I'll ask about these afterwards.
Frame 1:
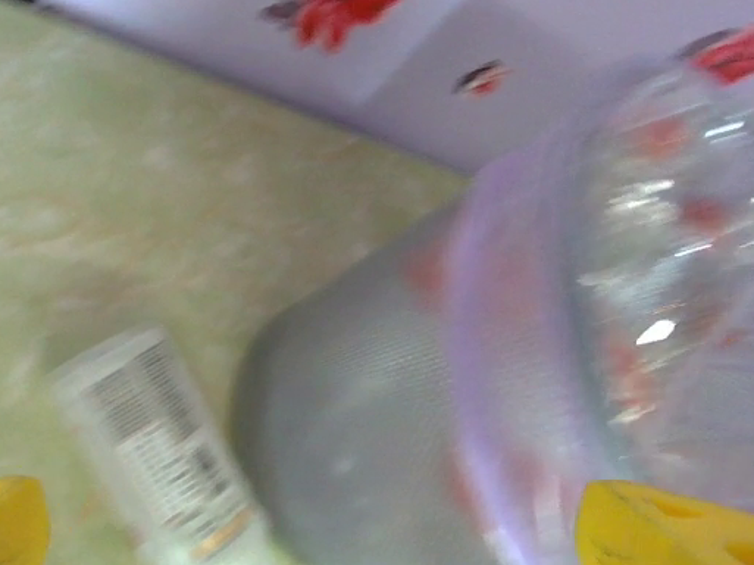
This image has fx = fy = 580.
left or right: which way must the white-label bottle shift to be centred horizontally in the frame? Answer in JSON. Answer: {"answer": "right"}
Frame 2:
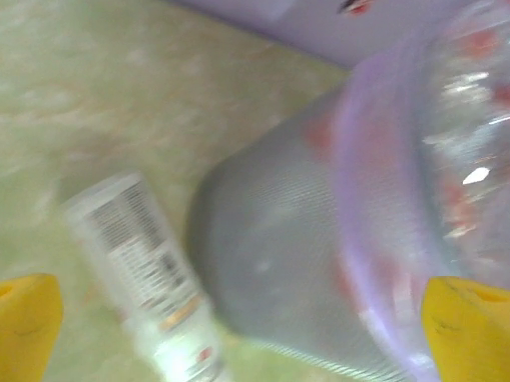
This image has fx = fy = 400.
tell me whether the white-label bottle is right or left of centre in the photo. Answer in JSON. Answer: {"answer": "left"}
